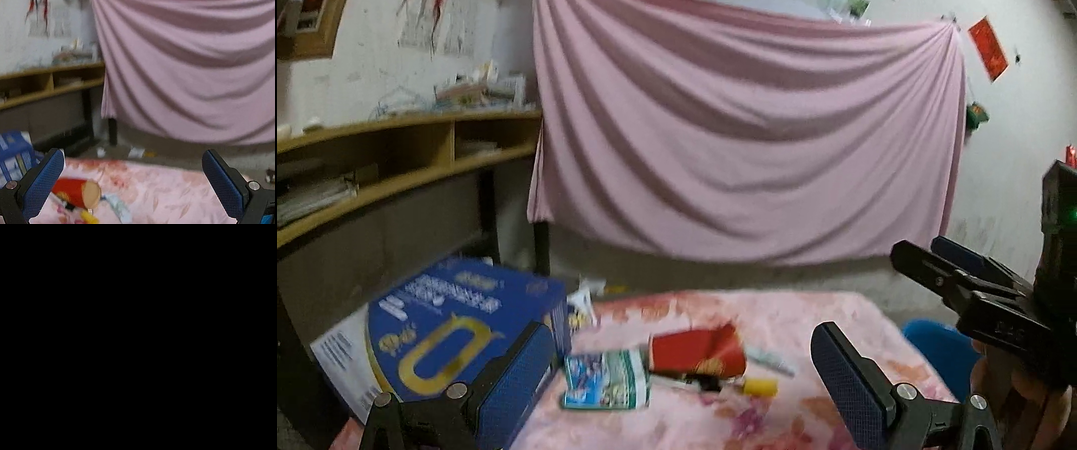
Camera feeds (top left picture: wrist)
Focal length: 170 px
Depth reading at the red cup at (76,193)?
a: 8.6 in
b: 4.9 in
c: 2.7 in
a
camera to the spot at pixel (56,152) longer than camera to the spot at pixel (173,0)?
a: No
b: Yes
a
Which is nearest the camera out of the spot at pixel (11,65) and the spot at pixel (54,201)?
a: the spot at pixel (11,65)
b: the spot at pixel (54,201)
b
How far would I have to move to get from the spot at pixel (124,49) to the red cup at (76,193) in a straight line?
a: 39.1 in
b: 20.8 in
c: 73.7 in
a
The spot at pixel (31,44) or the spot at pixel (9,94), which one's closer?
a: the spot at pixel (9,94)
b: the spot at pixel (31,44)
a
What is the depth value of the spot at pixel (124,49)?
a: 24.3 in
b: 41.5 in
b
